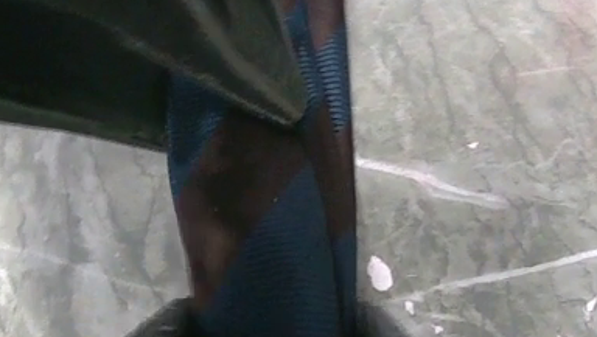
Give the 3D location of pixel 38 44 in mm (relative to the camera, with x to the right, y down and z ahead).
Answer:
(-45, -21, 119)

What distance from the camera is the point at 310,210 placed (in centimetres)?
14.3

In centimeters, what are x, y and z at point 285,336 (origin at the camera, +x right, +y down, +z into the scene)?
(-0.3, 3.3, 12.9)

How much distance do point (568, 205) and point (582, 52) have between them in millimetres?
39

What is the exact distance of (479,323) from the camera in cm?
14.6

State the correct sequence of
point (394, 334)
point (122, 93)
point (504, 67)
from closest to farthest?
point (394, 334) → point (122, 93) → point (504, 67)

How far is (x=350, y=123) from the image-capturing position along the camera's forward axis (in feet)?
0.558

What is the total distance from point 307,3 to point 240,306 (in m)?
0.085

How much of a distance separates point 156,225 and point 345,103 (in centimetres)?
5.8

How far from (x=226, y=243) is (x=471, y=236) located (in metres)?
0.057

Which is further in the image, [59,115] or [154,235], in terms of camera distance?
[154,235]

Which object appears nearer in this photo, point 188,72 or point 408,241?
point 188,72

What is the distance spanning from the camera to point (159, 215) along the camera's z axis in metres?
0.174

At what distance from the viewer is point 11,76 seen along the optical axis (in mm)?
116

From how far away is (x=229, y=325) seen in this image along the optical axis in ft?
0.432

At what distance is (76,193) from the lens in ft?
0.598

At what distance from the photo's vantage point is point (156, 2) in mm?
99
